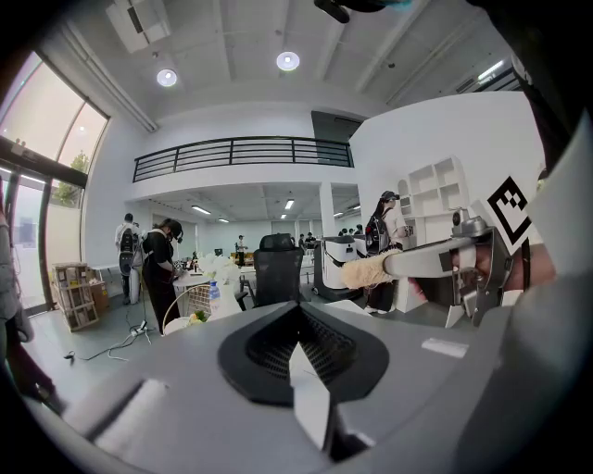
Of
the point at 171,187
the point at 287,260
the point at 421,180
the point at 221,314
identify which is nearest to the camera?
the point at 221,314

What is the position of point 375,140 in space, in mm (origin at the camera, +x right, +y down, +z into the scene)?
(1658, -1943, 2319)

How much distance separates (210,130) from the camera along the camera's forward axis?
109.38 inches

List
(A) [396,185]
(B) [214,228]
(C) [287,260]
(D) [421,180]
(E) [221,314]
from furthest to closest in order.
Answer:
(B) [214,228] → (A) [396,185] → (D) [421,180] → (C) [287,260] → (E) [221,314]

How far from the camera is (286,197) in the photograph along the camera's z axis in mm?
4399

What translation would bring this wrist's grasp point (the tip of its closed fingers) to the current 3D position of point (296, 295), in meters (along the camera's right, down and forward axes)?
(0.000, 0.524, 1.132)

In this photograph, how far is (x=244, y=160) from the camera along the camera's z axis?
292.7cm

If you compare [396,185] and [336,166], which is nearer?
[396,185]

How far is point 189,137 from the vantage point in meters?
2.663

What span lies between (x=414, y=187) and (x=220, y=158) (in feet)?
12.546

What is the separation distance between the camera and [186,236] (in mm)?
5017

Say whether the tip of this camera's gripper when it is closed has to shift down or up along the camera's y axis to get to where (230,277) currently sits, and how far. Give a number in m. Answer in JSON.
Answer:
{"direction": "down", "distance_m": 0.078}

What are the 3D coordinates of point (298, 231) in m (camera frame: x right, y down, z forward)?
(0.158, -0.106, 6.039)

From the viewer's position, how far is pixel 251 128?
298.5 centimetres

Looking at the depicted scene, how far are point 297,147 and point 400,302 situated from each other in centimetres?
376.3

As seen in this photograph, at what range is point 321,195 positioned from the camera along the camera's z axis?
304.3 cm

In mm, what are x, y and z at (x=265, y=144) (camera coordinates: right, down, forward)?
(-720, -2176, 3012)

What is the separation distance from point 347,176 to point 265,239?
9.116 feet

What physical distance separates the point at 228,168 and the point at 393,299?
12.649ft

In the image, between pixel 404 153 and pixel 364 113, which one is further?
pixel 364 113

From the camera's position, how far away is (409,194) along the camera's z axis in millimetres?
1628

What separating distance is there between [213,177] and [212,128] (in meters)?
1.596

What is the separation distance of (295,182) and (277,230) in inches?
144.19

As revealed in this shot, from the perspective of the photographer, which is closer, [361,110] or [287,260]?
[287,260]

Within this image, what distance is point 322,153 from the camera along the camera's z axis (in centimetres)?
324.5

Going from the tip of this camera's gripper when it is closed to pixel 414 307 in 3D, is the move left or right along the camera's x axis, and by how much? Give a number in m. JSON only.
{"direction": "right", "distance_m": 1.679}

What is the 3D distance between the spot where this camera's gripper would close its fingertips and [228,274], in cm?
35.5
